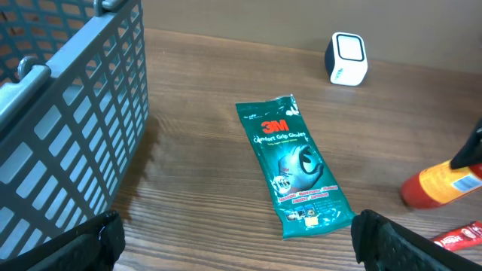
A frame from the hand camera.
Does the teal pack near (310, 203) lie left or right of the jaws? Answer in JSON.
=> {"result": "right"}
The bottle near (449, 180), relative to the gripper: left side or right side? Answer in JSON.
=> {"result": "right"}
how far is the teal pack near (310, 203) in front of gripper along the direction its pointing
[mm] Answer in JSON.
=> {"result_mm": 237}
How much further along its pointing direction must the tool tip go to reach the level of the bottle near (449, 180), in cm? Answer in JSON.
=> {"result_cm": 22.3}
